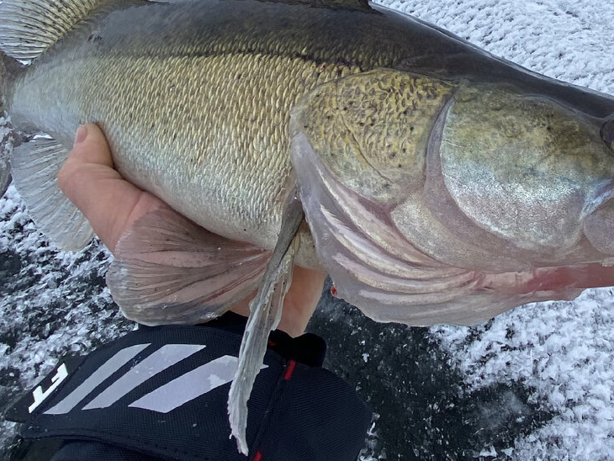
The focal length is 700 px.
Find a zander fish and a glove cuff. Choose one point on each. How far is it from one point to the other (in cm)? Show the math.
Zander fish: at (329, 129), depth: about 26.5 cm
Glove cuff: at (187, 419), depth: about 24.1 cm
Difference in the image plane: about 11.4 cm
Depth difference = 26.5 - 24.1 = 2.4 cm
Distance = sqrt(difference in the image plane^2 + depth difference^2) = sqrt(11.4^2 + 2.4^2) = 11.6 cm
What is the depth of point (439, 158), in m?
0.245
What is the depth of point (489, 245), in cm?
23.8
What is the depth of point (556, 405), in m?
0.380
